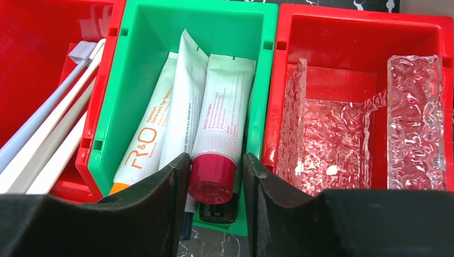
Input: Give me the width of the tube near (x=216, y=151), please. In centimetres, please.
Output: Approximately 3.1 centimetres
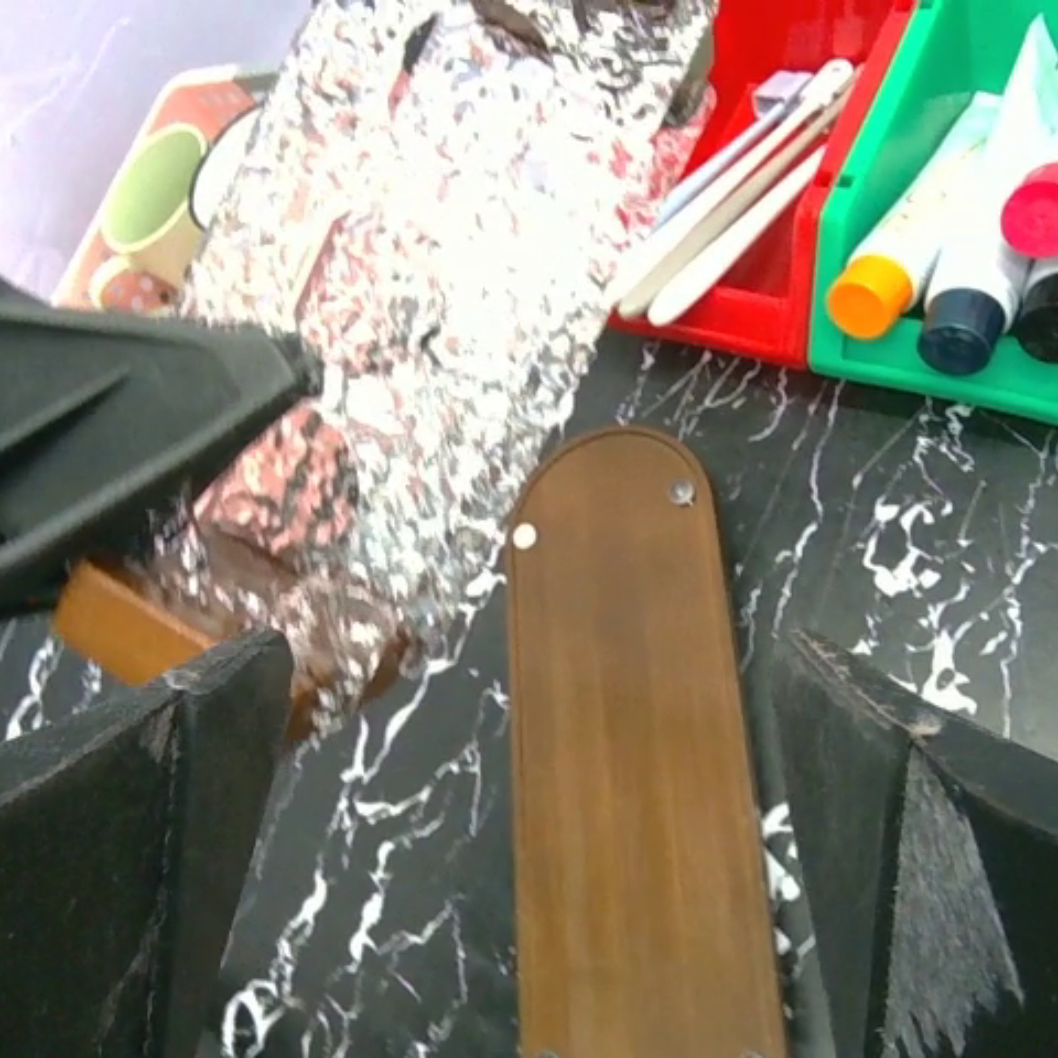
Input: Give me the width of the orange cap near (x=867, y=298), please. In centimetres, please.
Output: Approximately 3.1 centimetres
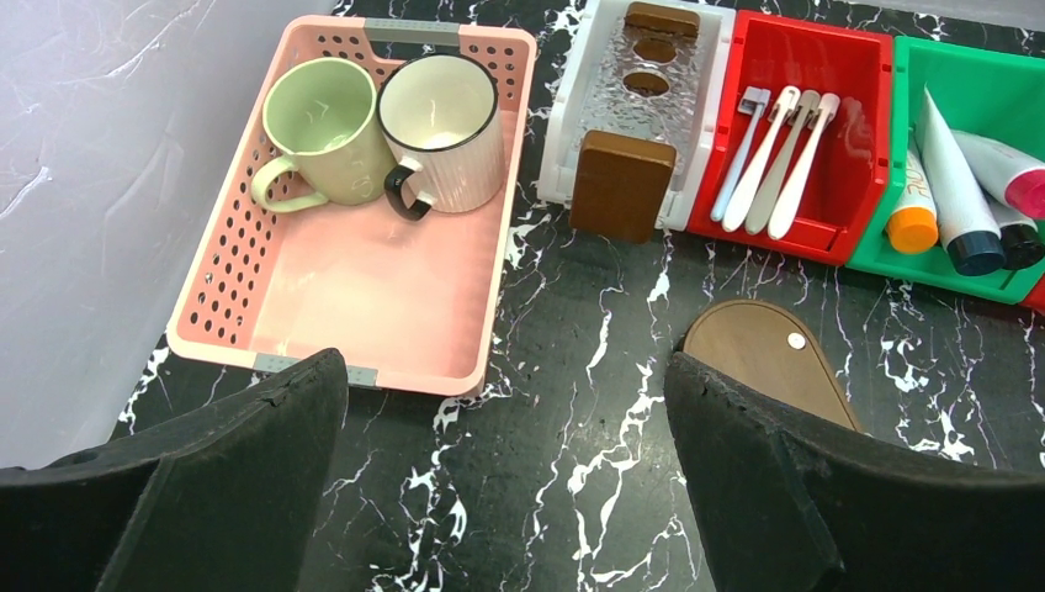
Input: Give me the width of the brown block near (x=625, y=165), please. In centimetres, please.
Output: Approximately 5.8 centimetres
